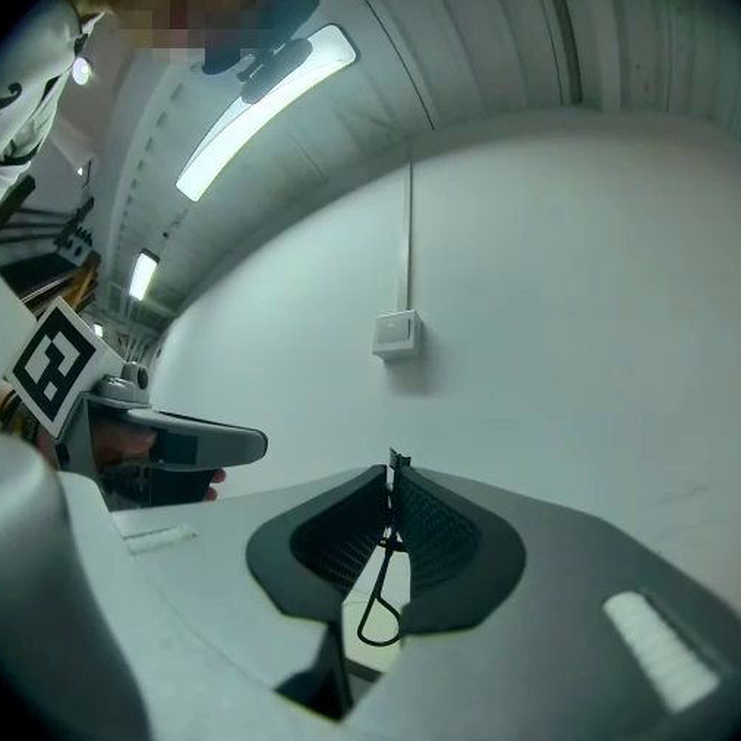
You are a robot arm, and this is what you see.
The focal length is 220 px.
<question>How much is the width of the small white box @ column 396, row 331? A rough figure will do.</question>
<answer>9 centimeters.</answer>
